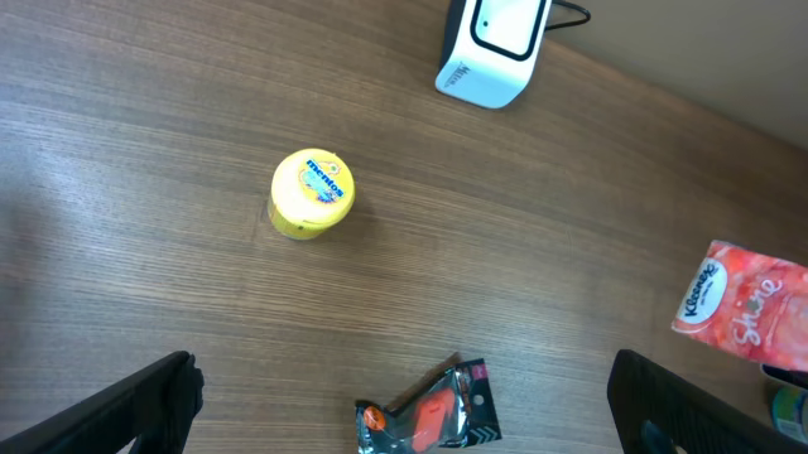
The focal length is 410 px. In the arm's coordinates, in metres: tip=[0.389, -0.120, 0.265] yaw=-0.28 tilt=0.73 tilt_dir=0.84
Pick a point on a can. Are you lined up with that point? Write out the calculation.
Can: at (312, 194)
Going straight down, the gripper lands at: (285, 321)
Offset right in the image ≈ 0.003 m
Offset up in the image ≈ 0.087 m
Image right, in the arm's axes = (cos(yaw), sin(yaw)) = (cos(-0.28), sin(-0.28)) = (0.961, -0.276)
Image up, in the arm's axes = (-sin(yaw), cos(yaw)) = (0.276, 0.961)
Move = offset right × image right + offset up × image up = 0.003 × (0.961, -0.276) + 0.087 × (0.276, 0.961) = (0.027, 0.083) m
Target = tip + move = (0.389, -0.120) + (0.027, 0.083) = (0.416, -0.037) m
Length of the move = √(0.027² + 0.083²) = 0.087 m
Lined up (within 0.02 m)? 0.087 ≥ 0.02, so no
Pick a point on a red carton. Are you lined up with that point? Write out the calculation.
Red carton: at (741, 314)
Going straight down, the gripper lands at: (285, 321)
Offset right in the image ≈ 0.177 m
Offset up in the image ≈ 0.011 m
Image right, in the arm's axes = (cos(yaw), sin(yaw)) = (cos(-0.28), sin(-0.28)) = (0.961, -0.276)
Image up, in the arm's axes = (-sin(yaw), cos(yaw)) = (0.276, 0.961)
Move = offset right × image right + offset up × image up = 0.177 × (0.961, -0.276) + 0.011 × (0.276, 0.961) = (0.173, -0.038) m
Target = tip + move = (0.389, -0.120) + (0.173, -0.038) = (0.562, -0.158) m
Length of the move = √(0.173² + (-0.038)²) = 0.177 m
Lined up (within 0.02 m)? 0.177 ≥ 0.02, so no
